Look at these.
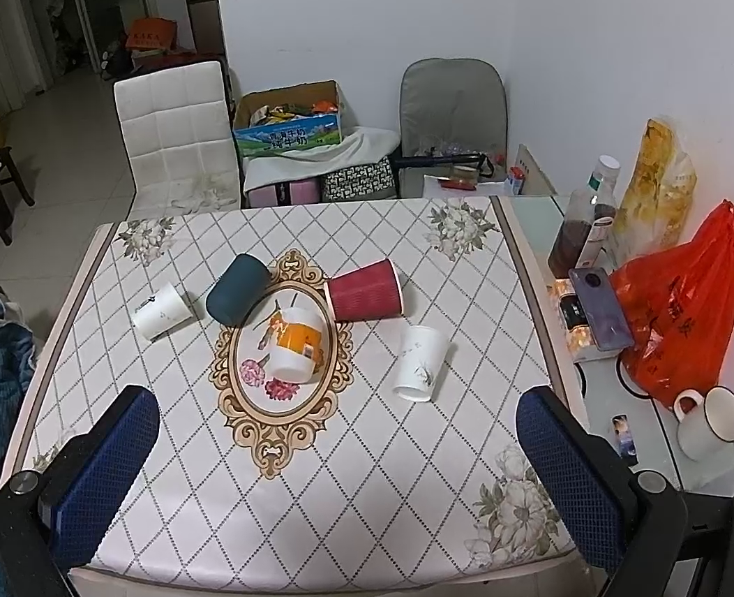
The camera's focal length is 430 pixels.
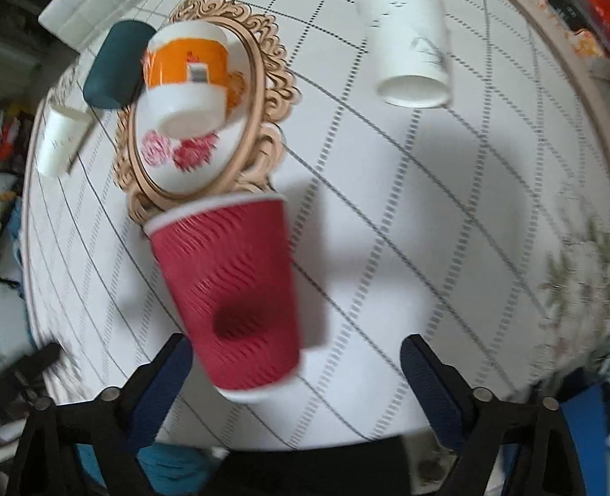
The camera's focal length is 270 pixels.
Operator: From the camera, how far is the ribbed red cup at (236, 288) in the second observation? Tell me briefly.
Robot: 13.9 cm or so.
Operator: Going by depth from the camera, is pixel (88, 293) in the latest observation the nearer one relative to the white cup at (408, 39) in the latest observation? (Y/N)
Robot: N
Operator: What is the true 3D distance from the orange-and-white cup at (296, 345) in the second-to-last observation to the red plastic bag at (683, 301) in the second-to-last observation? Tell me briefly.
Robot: ~57.0 cm
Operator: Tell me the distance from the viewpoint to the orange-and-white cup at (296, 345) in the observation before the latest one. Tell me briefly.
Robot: That's 57.8 cm.
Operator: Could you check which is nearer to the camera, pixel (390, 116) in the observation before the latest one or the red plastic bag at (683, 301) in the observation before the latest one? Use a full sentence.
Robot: The red plastic bag at (683, 301) in the observation before the latest one is nearer the lens.
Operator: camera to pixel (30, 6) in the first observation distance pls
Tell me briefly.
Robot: Looks like 279.8 cm.
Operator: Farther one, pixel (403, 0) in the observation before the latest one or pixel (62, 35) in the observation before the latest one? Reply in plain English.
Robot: Looks like pixel (62, 35) in the observation before the latest one.
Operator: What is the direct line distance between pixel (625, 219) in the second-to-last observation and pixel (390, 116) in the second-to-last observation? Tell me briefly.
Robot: Straight line: 102.0 cm.
